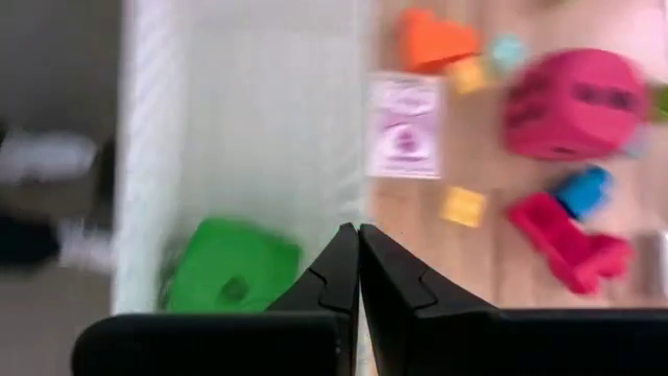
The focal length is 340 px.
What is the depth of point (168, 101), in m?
0.26
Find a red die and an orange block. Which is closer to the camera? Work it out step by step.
Red die: at (576, 104), depth ≈ 26.7 cm
Orange block: at (439, 42), depth ≈ 31.2 cm
Comparison: 26.7 < 31.2
Closer to the camera: red die
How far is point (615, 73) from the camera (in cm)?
27.3
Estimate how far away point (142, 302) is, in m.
0.21
